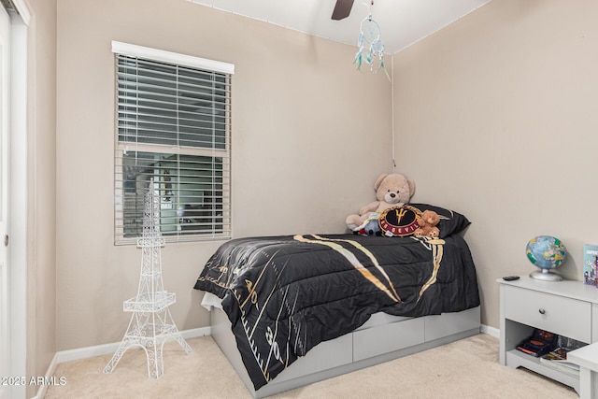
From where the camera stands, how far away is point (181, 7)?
2.72 m

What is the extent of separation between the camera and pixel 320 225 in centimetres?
328

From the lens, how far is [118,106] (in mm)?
2531

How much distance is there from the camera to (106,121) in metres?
2.49

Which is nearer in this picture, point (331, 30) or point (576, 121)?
point (576, 121)

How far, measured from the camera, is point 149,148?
8.61ft

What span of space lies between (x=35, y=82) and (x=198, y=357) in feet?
6.21

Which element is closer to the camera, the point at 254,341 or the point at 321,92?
the point at 254,341

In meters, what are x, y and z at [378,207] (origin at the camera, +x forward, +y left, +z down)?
(3.40, -0.78, 0.08)

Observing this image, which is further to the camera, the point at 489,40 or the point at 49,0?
the point at 489,40

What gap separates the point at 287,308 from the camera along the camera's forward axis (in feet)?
6.16

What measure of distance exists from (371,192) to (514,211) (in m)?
1.31

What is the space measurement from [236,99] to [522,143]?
223 centimetres

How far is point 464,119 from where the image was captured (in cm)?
293

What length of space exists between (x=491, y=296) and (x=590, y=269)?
76cm

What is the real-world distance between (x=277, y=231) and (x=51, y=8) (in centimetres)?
221

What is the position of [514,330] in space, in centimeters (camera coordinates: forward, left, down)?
(225, -140, 85)

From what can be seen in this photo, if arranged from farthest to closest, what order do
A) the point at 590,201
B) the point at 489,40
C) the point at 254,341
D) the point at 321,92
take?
the point at 321,92 > the point at 489,40 > the point at 590,201 > the point at 254,341

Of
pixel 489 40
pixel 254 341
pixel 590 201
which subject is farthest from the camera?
pixel 489 40

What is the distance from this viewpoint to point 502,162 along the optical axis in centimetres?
265

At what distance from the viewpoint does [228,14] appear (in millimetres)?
2893

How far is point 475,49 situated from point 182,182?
2609 millimetres

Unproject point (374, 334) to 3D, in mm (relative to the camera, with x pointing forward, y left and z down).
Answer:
(2188, -474, 848)
